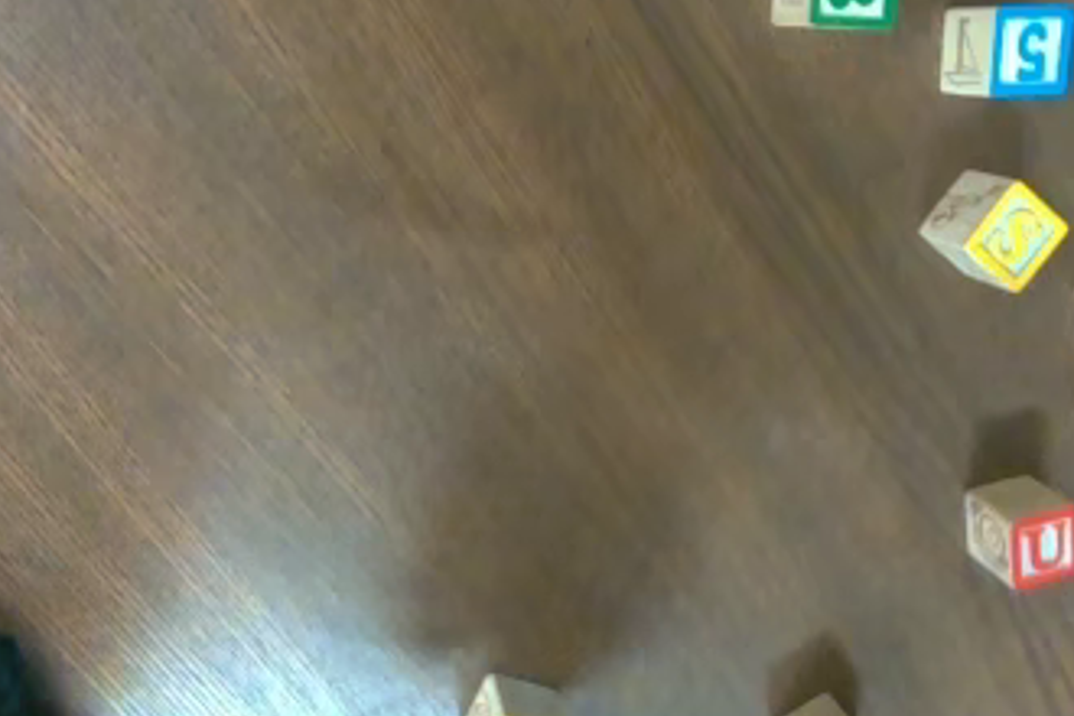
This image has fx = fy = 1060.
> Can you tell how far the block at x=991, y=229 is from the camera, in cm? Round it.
About 37 cm.
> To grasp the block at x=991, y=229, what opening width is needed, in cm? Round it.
About 4 cm.
